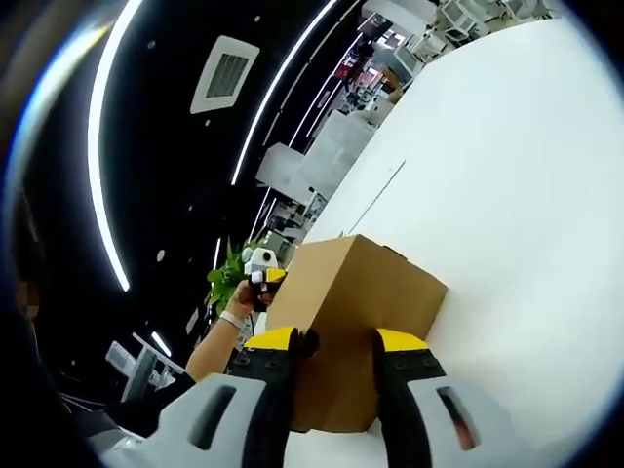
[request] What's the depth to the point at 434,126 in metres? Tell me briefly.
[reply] 0.31 m.
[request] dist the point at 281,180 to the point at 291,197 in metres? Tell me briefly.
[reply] Just about 0.46 m.
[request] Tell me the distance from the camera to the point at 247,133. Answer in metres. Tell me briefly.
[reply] Somewhere near 3.64 m.
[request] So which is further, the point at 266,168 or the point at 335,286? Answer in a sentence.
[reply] It would be the point at 266,168.
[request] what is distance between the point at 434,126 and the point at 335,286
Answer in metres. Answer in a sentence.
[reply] It comes to 0.37 m.
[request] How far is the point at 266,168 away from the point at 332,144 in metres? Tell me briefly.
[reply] Straight line: 3.84 m.
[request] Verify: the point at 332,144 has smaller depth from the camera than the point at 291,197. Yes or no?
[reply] yes
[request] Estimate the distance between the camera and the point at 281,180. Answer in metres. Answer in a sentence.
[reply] I'd estimate 4.57 m.
